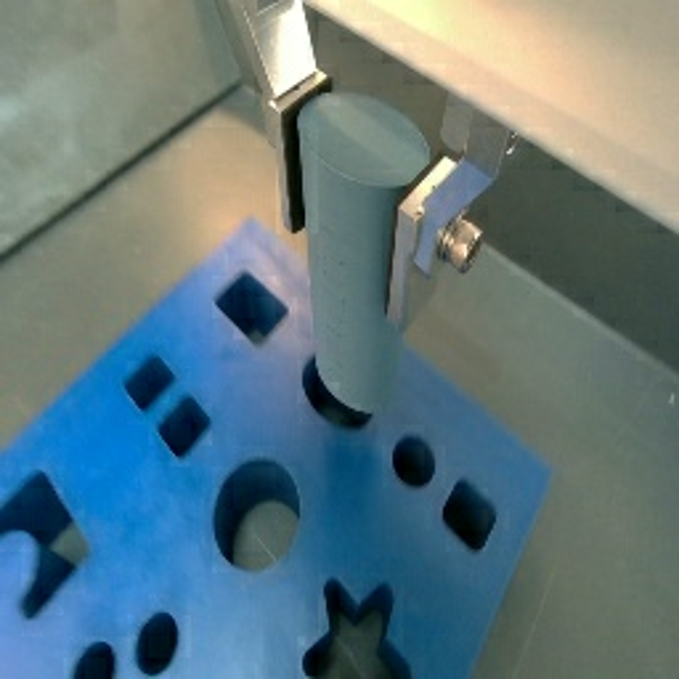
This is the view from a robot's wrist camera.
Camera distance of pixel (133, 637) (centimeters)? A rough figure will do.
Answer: 18cm.
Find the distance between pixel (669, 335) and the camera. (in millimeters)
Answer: 294mm.
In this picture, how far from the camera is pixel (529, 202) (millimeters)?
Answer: 316mm.
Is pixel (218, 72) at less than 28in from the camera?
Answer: Yep.
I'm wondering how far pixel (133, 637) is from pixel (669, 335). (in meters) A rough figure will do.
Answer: 0.36m.
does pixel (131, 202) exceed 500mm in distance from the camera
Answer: Nope.
